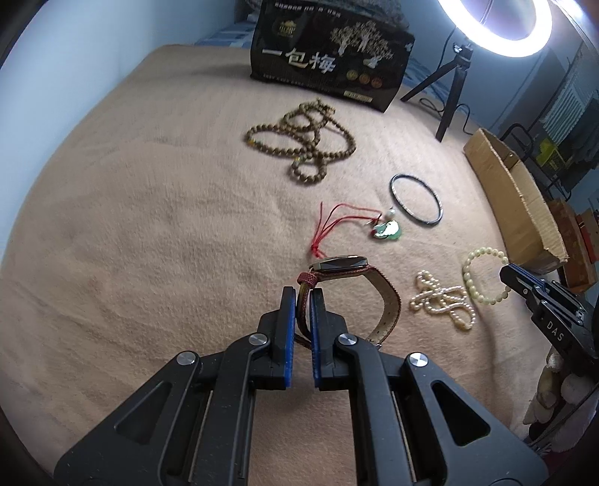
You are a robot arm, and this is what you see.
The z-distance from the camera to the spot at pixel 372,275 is 0.12 meters.
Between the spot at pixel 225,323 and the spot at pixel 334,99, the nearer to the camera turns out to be the spot at pixel 225,323.
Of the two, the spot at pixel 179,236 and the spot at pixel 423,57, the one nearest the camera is the spot at pixel 179,236.
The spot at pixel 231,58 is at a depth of 0.34 meters.
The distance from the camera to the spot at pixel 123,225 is 0.15 meters.
